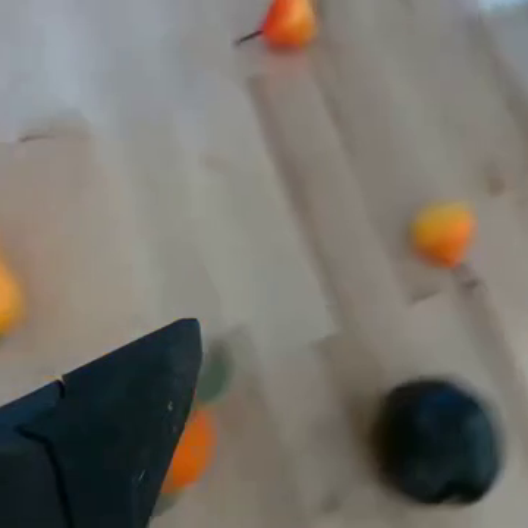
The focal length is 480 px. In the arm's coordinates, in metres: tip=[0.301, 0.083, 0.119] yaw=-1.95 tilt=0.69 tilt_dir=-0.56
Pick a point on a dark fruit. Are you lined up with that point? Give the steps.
Dark fruit: at (437, 437)
Where the gripper would land if lowered straight down: (314, 382)
Gap right in the image ≈ 0.045 m
Gap up in the image ≈ -0.024 m
Image right, in the arm's axes = (cos(yaw), sin(yaw)) = (cos(-1.95), sin(-1.95)) = (-0.370, -0.929)
Image up, in the arm's axes = (-sin(yaw), cos(yaw)) = (0.929, -0.370)
Move = gap right × image right + gap up × image up = 0.045 × (-0.370, -0.929) + (-0.024) × (0.929, -0.370) = (-0.039, -0.033) m
Goal = tip + move = (0.301, 0.083) + (-0.039, -0.033) = (0.262, 0.050) m
Distance to move = √((-0.039)² + (-0.033)²) = 0.051 m
Lined up (within 0.02 m)? 0.051 ≥ 0.02, so no
